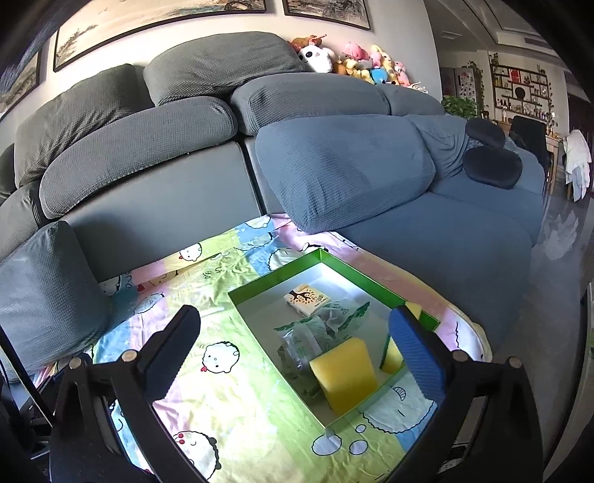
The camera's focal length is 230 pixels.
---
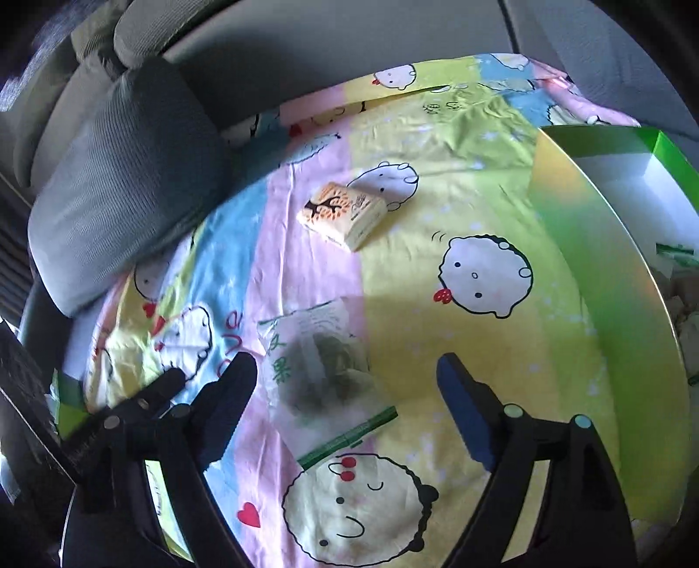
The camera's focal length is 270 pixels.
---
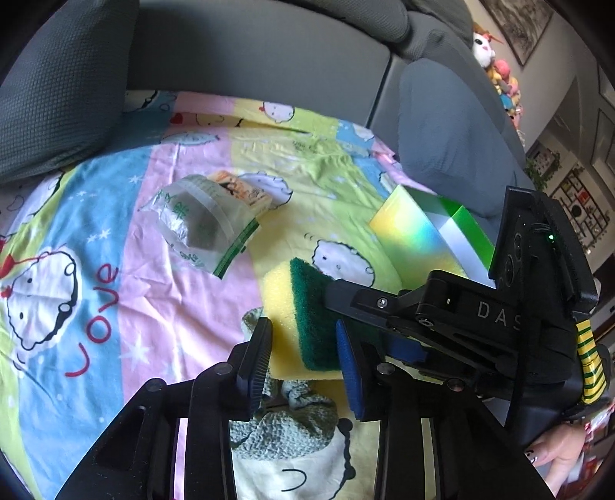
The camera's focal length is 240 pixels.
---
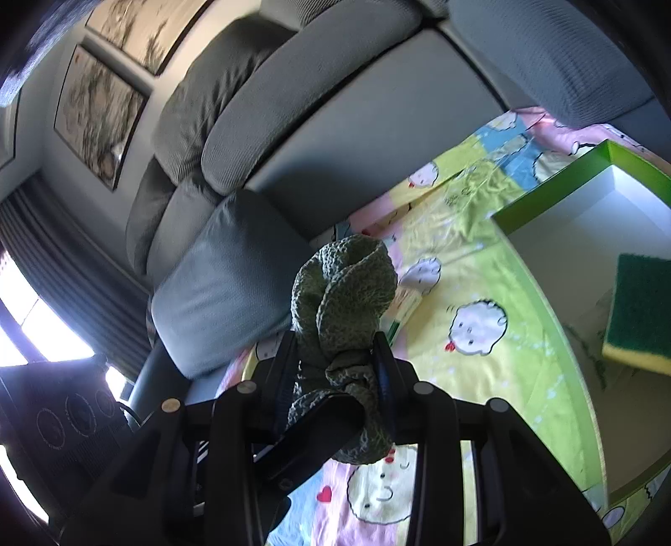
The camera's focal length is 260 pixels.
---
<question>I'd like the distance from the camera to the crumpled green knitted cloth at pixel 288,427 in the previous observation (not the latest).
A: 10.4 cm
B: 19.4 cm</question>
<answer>A: 10.4 cm</answer>
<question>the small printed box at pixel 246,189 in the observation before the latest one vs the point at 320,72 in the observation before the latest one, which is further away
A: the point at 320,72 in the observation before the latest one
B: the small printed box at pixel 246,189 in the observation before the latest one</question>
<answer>A: the point at 320,72 in the observation before the latest one</answer>
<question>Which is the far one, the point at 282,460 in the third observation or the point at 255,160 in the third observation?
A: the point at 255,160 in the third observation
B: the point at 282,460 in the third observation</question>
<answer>A: the point at 255,160 in the third observation</answer>
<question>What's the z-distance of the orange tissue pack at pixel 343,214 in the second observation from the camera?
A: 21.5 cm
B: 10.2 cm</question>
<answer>A: 21.5 cm</answer>
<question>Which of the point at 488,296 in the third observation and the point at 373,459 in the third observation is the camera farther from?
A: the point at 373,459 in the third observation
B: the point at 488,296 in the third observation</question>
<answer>A: the point at 373,459 in the third observation</answer>
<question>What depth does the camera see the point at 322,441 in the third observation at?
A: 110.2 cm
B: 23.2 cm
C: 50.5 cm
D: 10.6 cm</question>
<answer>D: 10.6 cm</answer>
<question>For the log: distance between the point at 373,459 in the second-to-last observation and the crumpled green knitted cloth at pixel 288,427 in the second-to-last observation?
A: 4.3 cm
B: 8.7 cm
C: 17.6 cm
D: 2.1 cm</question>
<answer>B: 8.7 cm</answer>
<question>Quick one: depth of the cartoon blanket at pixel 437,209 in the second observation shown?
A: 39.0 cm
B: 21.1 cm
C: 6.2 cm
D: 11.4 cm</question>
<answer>B: 21.1 cm</answer>
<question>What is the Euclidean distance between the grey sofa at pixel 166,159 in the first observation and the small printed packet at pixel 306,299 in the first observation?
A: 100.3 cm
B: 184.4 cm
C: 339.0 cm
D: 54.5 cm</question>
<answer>D: 54.5 cm</answer>
